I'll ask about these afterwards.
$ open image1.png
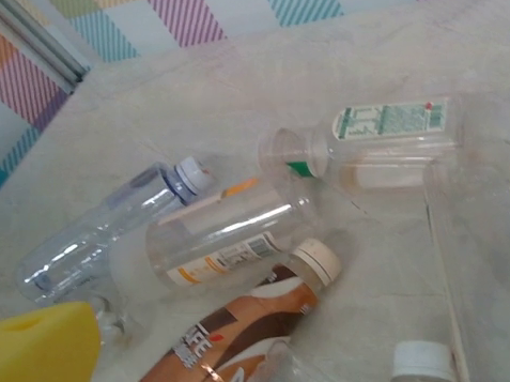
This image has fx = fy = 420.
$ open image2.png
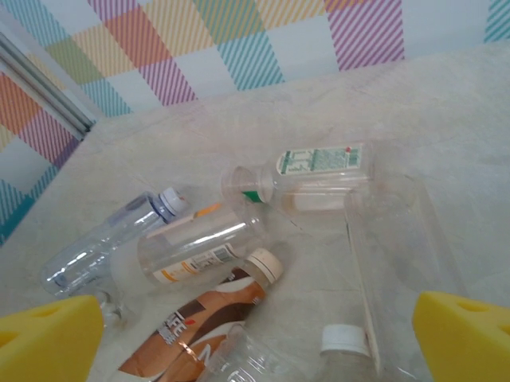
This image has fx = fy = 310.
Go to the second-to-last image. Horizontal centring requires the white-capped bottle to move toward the left.
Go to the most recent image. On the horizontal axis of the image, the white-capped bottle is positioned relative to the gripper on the right.
